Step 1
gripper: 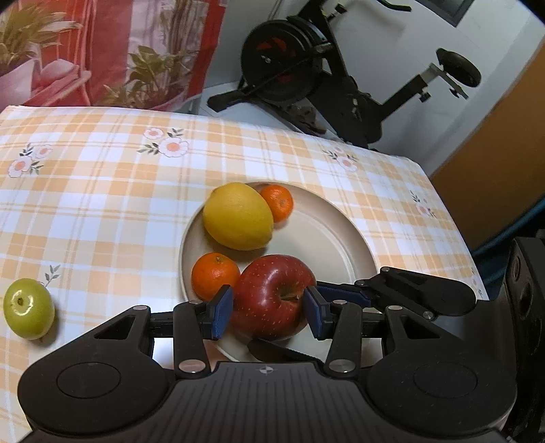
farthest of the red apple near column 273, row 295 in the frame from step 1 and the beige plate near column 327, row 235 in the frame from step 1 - The beige plate
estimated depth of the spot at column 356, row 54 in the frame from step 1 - 1.044 metres
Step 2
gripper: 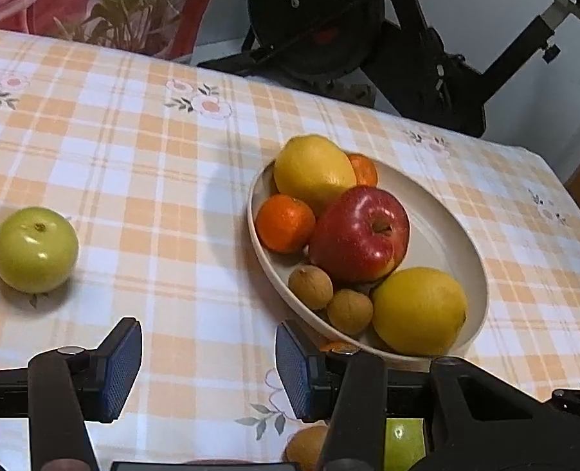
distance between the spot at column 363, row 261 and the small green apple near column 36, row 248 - 0.184 metres
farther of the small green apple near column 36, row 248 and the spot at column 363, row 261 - The spot at column 363, row 261
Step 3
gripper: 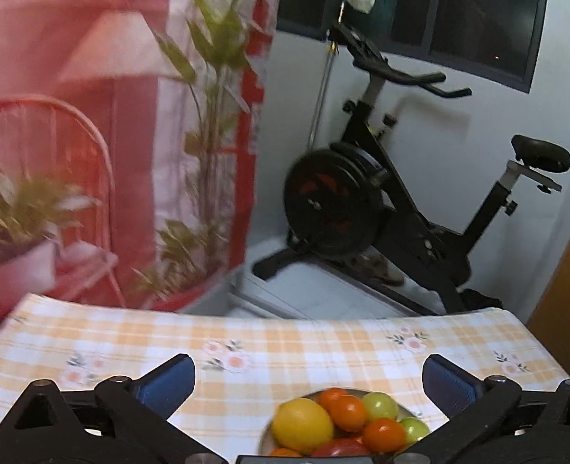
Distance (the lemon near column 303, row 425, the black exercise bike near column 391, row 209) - 1.115 metres
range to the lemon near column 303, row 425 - 0.296 metres
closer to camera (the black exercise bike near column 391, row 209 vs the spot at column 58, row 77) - The spot at column 58, row 77
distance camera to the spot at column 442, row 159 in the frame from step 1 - 1.034 metres
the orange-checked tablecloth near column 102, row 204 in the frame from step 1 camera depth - 0.217 metres
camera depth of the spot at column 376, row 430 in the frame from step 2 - 0.076 metres
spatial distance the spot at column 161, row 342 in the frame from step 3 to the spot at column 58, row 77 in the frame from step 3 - 0.435 metres
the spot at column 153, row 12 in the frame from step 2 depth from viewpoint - 0.837 metres
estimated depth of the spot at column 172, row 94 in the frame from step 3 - 0.671 metres
